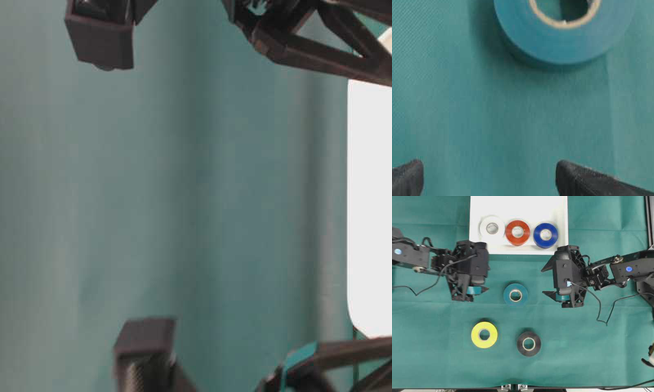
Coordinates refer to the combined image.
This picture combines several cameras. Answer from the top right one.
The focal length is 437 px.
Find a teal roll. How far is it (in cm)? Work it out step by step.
Pixel: (564, 33)
Edge pixels: (501, 29), (626, 29)
Size in pixels = 626 - 501 = 125 px
Actual size ≈ 6.2 cm
Depth = focal length * actual size / size in pixels = 437 * 6.2 / 125 = 21.7 cm
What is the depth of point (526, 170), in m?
0.229
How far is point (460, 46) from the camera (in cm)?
23.5
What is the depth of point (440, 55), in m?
0.234
